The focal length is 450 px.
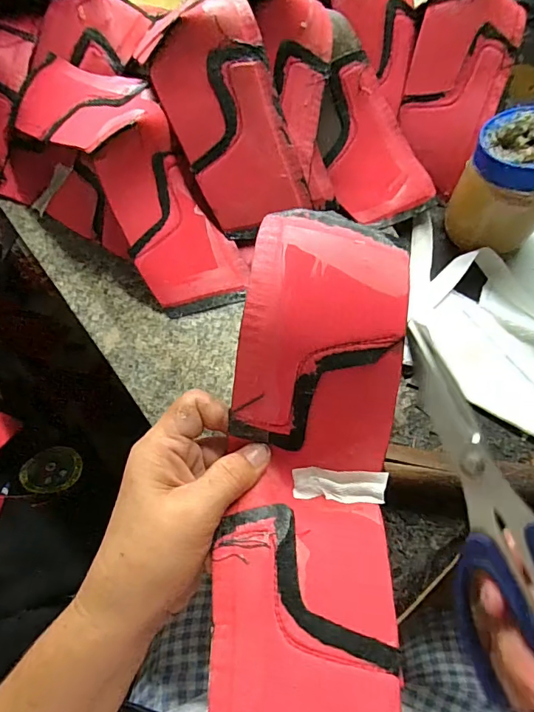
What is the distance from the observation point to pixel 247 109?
0.349m

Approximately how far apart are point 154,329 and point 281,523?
194mm

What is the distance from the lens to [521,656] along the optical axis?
0.627 feet

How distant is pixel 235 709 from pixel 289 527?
3.00 inches

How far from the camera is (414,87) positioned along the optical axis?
412 mm

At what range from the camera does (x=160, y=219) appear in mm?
362

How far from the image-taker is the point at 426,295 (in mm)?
387

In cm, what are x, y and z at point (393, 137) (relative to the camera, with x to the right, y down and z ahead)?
(11.0, -19.0, 40.8)

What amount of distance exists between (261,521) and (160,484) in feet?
0.175

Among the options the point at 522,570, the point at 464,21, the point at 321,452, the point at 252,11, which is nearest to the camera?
the point at 522,570

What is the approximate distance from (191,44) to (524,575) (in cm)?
37.9

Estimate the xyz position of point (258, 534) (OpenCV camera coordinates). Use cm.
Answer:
(-0.4, 8.7, 21.8)

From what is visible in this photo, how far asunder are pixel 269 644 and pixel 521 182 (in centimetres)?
34.7

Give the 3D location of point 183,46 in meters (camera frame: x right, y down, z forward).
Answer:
(-0.059, -0.218, 0.328)

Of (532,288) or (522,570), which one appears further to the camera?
(532,288)

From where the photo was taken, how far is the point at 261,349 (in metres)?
0.227

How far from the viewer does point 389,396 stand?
22.6cm

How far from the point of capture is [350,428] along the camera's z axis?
0.235 metres

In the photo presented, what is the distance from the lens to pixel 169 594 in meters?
0.209

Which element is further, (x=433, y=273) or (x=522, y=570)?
(x=433, y=273)

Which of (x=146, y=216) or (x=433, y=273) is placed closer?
(x=146, y=216)

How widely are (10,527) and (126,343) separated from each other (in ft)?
0.941

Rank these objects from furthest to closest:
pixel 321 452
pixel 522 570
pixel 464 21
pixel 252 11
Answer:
pixel 464 21 > pixel 252 11 > pixel 321 452 > pixel 522 570
